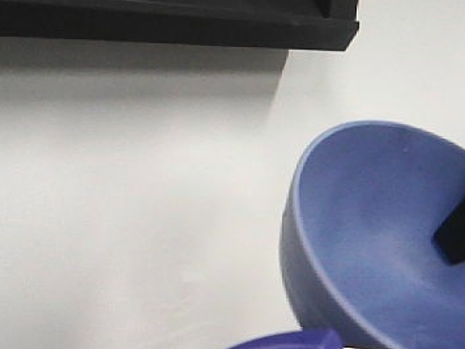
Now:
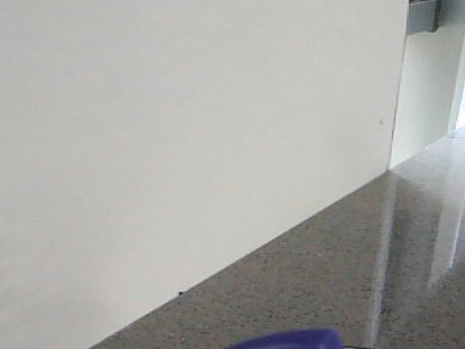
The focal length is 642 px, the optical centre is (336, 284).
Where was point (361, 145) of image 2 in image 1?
hidden
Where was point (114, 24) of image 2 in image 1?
[272, 161]
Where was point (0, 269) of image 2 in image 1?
[187, 301]
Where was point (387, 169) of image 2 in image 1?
hidden
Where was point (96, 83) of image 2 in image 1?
[257, 194]
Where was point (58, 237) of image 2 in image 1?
[221, 285]
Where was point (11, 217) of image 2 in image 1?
[198, 270]
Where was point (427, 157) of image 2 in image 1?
out of view
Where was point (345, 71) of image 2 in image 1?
hidden
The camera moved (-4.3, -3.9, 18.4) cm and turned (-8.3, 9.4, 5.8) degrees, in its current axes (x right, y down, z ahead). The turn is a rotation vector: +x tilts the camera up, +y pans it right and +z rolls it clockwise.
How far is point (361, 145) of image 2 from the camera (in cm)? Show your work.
Same point in image 1: hidden, so can't triangulate
Depth by eye ≈ 65.1 cm
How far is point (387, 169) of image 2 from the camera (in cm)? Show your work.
Same point in image 1: hidden, so can't triangulate
Depth by eye ≈ 72.8 cm
